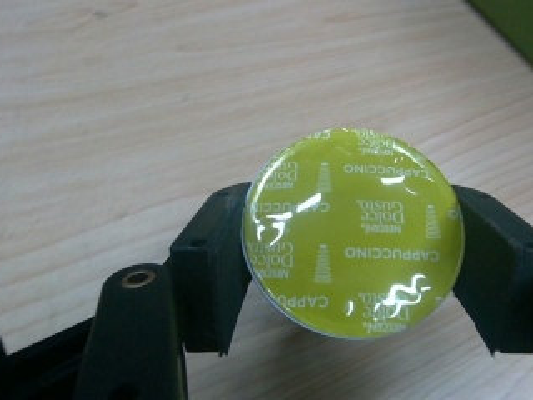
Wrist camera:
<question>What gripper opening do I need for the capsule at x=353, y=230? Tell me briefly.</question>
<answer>From the image, the width of the capsule at x=353, y=230 is estimated at 4.8 centimeters.</answer>
